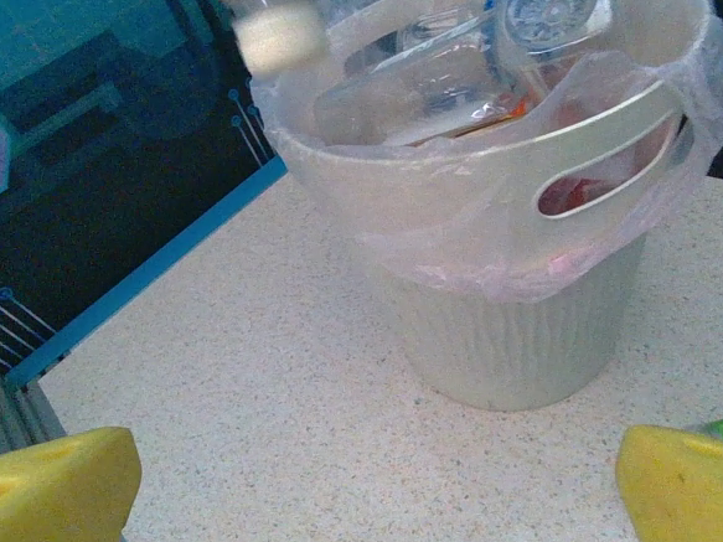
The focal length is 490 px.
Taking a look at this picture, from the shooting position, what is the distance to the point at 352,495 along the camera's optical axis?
0.435 metres

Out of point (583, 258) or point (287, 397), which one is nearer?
point (583, 258)

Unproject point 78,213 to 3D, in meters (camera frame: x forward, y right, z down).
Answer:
(0.702, -0.408, -0.082)

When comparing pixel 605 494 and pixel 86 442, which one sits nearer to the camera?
pixel 86 442

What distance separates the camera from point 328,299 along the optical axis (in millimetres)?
605

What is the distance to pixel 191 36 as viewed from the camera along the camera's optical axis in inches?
28.30

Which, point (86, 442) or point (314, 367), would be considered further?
point (314, 367)

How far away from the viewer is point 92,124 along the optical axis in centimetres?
67.1

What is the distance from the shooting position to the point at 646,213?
25.3cm

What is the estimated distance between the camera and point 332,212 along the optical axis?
11.97 inches

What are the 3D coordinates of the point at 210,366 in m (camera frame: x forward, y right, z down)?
(0.588, -0.182, 0.115)

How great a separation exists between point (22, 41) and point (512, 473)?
0.722m

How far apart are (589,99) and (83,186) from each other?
68.9cm

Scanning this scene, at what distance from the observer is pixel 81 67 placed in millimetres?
637

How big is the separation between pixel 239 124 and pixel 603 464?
72.3 cm

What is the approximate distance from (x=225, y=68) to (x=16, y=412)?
57.5 cm

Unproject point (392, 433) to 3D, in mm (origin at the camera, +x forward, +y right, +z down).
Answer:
(463, 30, 155)

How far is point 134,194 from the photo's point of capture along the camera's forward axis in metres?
0.748

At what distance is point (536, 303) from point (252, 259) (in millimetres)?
482

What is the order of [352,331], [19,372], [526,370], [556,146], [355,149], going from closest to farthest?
1. [556,146]
2. [355,149]
3. [526,370]
4. [352,331]
5. [19,372]

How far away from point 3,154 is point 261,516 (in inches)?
21.47

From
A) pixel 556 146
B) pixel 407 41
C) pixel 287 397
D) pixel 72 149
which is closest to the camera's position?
pixel 556 146

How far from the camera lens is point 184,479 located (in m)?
0.496
